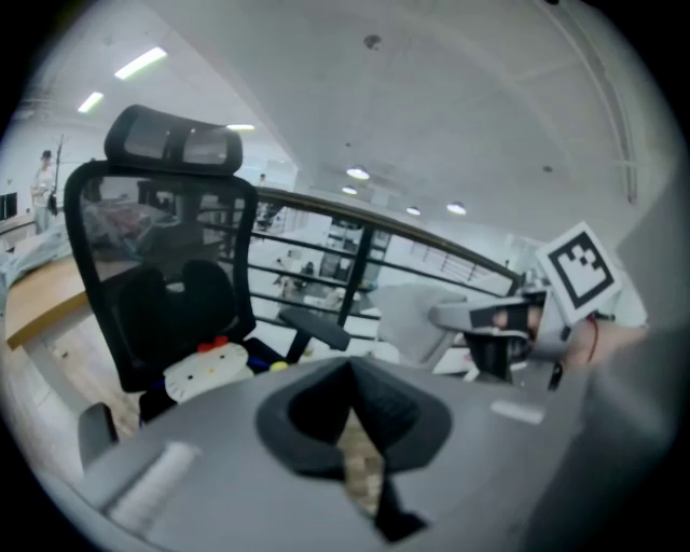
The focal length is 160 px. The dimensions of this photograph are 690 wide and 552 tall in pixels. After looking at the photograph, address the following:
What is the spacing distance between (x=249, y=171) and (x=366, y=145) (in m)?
3.253

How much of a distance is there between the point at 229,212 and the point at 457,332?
586 mm

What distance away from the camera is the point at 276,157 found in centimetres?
372.2

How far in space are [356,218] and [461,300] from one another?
65.7 centimetres

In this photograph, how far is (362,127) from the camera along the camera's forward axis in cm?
277.3

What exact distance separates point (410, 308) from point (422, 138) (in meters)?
4.079

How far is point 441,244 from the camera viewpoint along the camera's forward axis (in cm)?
81.4

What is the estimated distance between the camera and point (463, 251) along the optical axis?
0.846 metres

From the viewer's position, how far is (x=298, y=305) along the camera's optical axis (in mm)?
922

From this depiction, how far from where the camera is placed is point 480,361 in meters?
0.146

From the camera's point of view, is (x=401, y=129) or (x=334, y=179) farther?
(x=334, y=179)

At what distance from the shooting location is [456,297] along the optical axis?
175 mm

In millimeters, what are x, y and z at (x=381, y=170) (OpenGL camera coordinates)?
(992, 3131, -4212)

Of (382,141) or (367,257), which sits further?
(382,141)

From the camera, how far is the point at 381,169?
4.155 m

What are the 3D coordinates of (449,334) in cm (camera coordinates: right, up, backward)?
(11.9, -6.7, -16.6)

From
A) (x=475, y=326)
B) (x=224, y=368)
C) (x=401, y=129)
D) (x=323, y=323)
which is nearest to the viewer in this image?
(x=475, y=326)

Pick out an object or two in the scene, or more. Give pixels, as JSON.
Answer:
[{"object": "chair", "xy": [162, 270]}]
